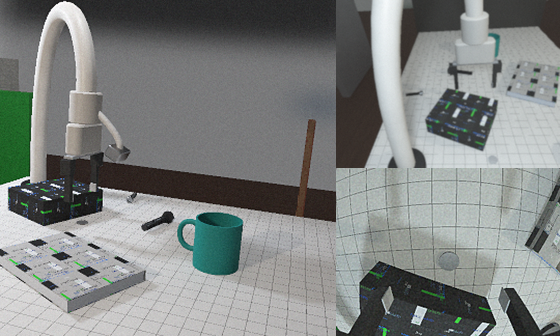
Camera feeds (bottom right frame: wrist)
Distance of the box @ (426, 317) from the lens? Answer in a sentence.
In this image, the depth of the box @ (426, 317) is roughly 127 mm.
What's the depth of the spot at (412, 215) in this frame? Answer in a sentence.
The z-distance from the camera to the spot at (412, 215) is 145 mm.
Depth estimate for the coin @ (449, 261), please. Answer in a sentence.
Along the camera's viewing axis, the coin @ (449, 261) is 164 mm out.
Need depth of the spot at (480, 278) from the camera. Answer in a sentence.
The estimated depth of the spot at (480, 278) from the camera is 176 mm.
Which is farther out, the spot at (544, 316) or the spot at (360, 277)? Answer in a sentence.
Ranking the spot at (544, 316) and the spot at (360, 277) by depth, the farther comes out as the spot at (544, 316).
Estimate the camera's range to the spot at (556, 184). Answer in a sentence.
The picture puts the spot at (556, 184) at a depth of 127 mm.
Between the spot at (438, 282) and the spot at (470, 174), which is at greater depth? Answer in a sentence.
Comparing how far the spot at (438, 282) and the spot at (470, 174) are from the camera, the farther is the spot at (438, 282).
